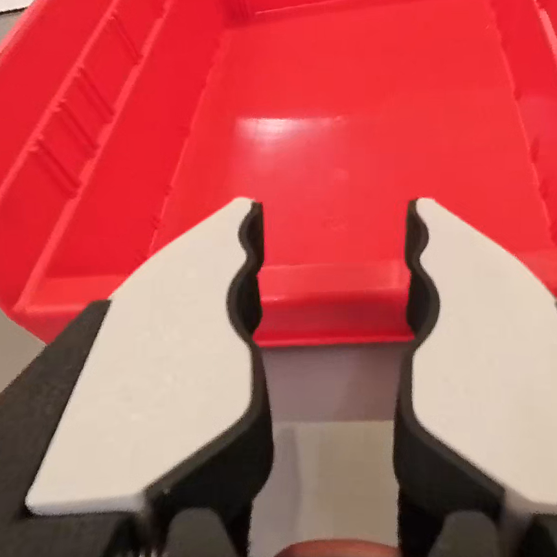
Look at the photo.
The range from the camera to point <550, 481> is 0.06 metres.
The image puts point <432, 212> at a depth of 0.11 metres.
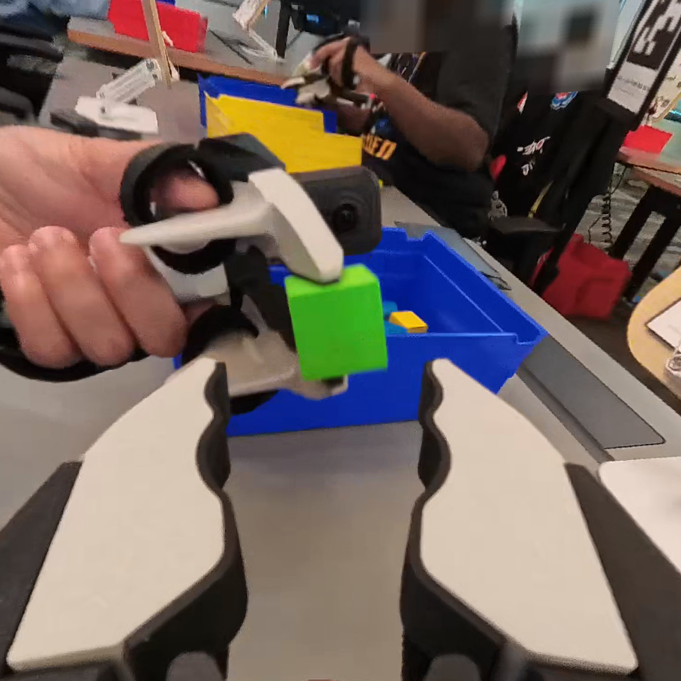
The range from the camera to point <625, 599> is 0.06 metres.
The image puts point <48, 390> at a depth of 0.38 metres.
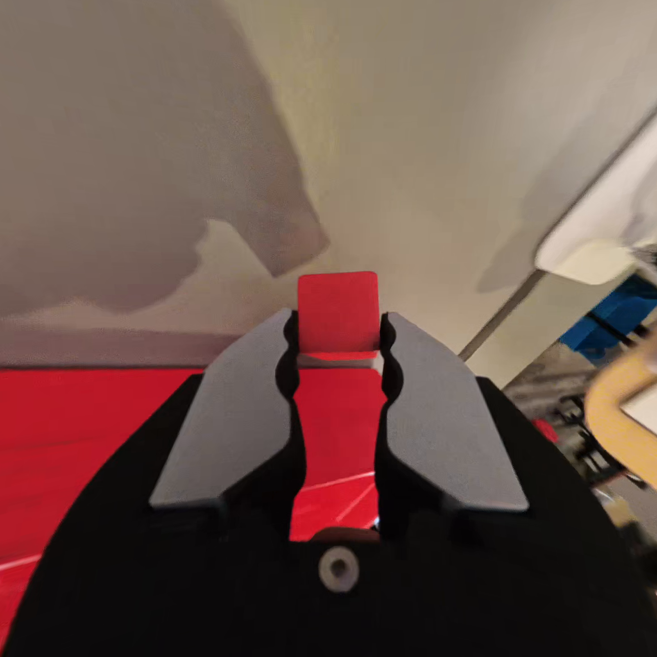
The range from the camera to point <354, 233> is 0.20 metres.
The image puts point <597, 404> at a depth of 0.22 metres.
